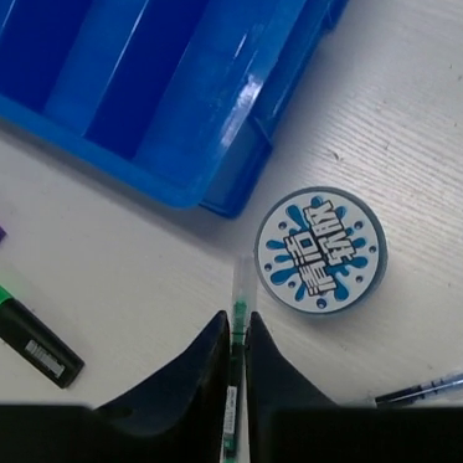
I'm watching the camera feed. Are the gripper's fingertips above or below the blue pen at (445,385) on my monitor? Above.
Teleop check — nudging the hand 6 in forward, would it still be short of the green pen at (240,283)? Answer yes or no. No.
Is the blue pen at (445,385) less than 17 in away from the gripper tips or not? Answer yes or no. Yes.
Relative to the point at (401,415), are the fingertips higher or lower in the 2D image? Higher.
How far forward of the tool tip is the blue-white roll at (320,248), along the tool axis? About 2.9 in.
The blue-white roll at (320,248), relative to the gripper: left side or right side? Right.
